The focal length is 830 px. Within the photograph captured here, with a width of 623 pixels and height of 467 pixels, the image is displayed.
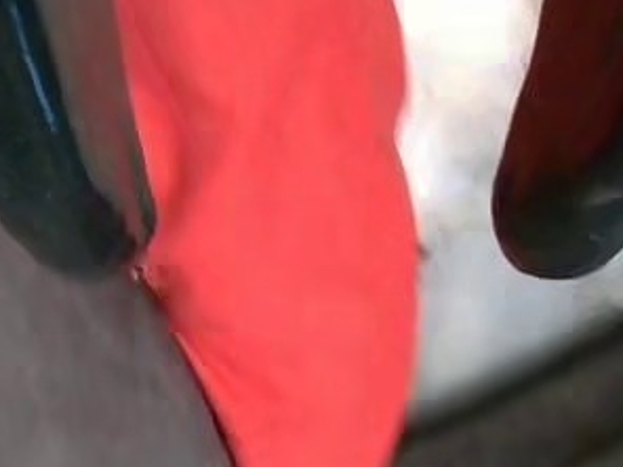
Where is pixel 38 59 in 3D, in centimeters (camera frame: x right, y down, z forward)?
(-2.0, -1.3, 6.1)

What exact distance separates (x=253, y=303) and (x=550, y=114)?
0.165 meters

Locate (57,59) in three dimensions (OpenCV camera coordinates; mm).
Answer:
(-19, -13, 64)

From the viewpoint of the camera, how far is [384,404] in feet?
0.964

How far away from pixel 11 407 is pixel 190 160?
0.075 meters

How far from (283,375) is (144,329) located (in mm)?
48

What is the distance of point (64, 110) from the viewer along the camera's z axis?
0.066m

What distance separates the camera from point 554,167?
0.086 metres

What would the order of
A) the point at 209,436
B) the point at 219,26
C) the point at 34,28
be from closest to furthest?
the point at 34,28 < the point at 219,26 < the point at 209,436

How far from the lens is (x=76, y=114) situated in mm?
68

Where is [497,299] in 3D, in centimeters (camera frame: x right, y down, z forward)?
(22.7, 8.3, 101.4)

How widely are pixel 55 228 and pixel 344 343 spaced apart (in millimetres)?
192

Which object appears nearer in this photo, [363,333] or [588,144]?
[588,144]

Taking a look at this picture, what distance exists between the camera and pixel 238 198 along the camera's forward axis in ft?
0.740

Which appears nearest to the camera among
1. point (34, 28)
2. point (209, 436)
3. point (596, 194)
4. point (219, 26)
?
point (34, 28)

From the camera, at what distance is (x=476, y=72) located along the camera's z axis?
2.807ft

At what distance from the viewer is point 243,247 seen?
0.765ft

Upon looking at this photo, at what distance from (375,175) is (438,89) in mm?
603

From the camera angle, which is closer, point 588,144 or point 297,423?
point 588,144

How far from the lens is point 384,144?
27.6cm

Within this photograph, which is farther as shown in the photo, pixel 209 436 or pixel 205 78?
pixel 209 436

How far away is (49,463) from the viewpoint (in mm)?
201

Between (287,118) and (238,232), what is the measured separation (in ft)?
0.110
